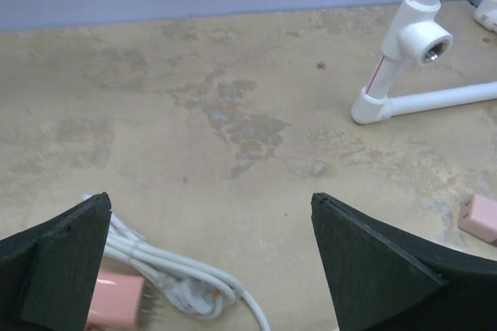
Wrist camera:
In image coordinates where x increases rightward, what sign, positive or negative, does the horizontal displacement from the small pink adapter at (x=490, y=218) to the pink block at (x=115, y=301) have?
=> negative
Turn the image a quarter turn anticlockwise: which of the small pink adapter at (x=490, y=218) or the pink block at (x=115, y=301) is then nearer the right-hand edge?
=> the pink block
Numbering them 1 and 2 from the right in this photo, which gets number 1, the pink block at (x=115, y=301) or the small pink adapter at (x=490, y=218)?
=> the small pink adapter
